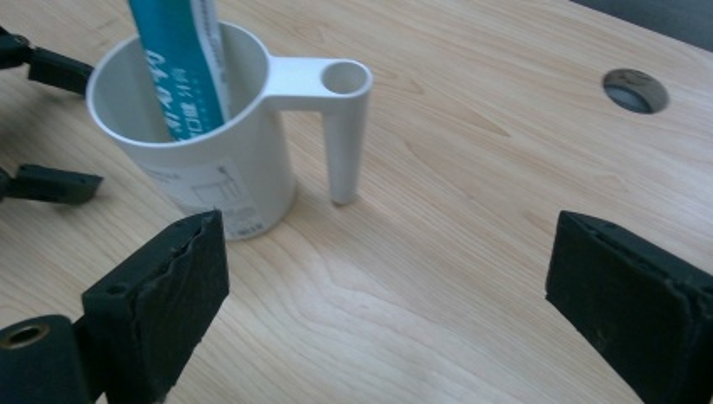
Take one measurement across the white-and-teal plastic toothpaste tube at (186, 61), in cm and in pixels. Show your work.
True span: about 3.0 cm
Opposite edges: (151, 72), (221, 51)
Apparent span = sqrt((221 - 151)^2 + (72 - 51)^2) = 73 px
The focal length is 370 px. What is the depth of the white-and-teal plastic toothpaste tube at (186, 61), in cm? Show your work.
Depth = focal length * true span / apparent span = 370 * 3.0 / 73 = 15.2 cm
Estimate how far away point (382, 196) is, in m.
0.238
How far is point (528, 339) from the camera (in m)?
0.196
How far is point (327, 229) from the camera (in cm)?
22.6
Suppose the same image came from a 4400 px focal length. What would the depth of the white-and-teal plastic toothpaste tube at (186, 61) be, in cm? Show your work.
Depth = focal length * true span / apparent span = 4400 * 3.0 / 73 = 180.8 cm
